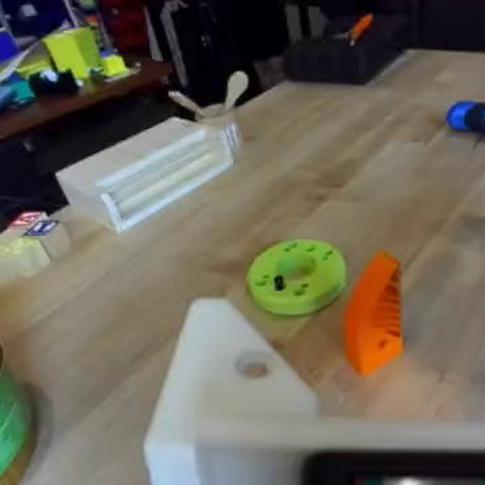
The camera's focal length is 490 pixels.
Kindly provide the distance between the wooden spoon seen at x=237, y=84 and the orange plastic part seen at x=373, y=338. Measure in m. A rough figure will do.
About 0.46 meters.

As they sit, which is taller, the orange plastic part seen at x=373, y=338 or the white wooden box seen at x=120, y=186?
It's the orange plastic part.

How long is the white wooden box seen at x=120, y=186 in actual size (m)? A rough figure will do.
Somewhere around 0.21 meters.

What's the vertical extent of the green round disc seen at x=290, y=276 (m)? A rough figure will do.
I'd say 0.03 meters.

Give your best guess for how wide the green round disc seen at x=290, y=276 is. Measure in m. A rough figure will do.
0.09 meters, roughly.

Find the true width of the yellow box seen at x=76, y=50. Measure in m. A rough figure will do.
Around 0.13 meters, I'd say.

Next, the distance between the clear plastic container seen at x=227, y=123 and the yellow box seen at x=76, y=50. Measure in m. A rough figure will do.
About 1.12 meters apart.

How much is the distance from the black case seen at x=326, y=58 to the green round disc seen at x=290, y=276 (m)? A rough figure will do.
The distance is about 0.55 meters.

